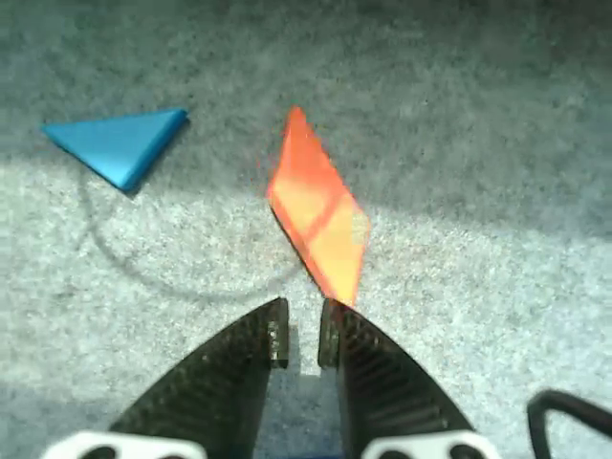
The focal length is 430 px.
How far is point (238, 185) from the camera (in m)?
0.157
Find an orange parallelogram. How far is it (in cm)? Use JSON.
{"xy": [320, 211], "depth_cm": 15.5}
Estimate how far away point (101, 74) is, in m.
0.155
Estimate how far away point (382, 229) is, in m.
0.160
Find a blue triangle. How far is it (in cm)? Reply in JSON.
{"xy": [120, 143], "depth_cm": 14.5}
